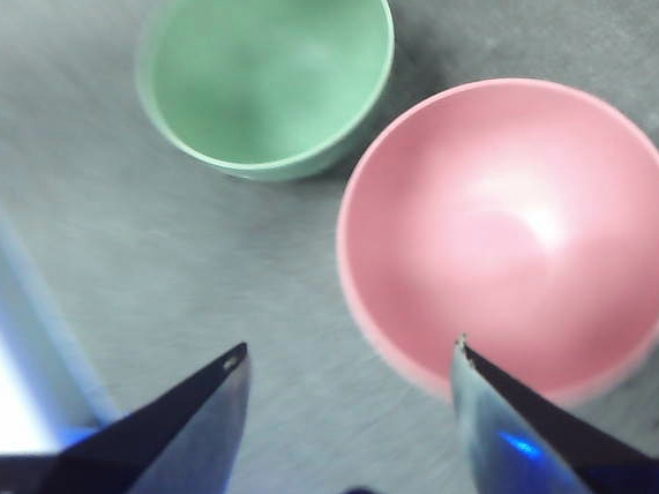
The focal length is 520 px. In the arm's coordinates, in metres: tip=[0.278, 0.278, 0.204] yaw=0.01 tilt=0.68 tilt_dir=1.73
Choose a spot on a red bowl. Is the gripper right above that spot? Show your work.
Red bowl: at (516, 234)
Where the gripper would land: (385, 392)
Gap right in the image: about 0.079 m
Gap up in the image: about 0.090 m
Image right, in the arm's axes = (cos(yaw), sin(yaw)) = (cos(0.01), sin(0.01)) = (1.000, 0.010)
Image up, in the arm's axes = (-sin(yaw), cos(yaw)) = (-0.010, 1.000)
Move = gap right * image right + gap up * image up = 0.079 * (1.000, 0.010) + 0.090 * (-0.010, 1.000) = (0.078, 0.091) m
New position = tip + move = (0.278, 0.278) + (0.078, 0.091) = (0.356, 0.369) m
Distance to move = sqrt(0.078^2 + 0.091^2) = 0.120 m
Lined up (within 0.02 m)? 0.120 >= 0.02, so no
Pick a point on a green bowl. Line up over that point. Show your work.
Green bowl: at (268, 79)
Where the gripper would land: (385, 392)
Gap right in the image: about -0.080 m
Gap up in the image: about 0.209 m
Image right, in the arm's axes = (cos(yaw), sin(yaw)) = (cos(0.01), sin(0.01)) = (1.000, 0.010)
Image up, in the arm's axes = (-sin(yaw), cos(yaw)) = (-0.010, 1.000)
Move = gap right * image right + gap up * image up = -0.080 * (1.000, 0.010) + 0.209 * (-0.010, 1.000) = (-0.082, 0.208) m
New position = tip + move = (0.278, 0.278) + (-0.082, 0.208) = (0.196, 0.486) m
Distance to move = sqrt((-0.082)^2 + 0.208^2) = 0.224 m
Lined up before the move (within 0.02 m)? 0.224 >= 0.02, so no
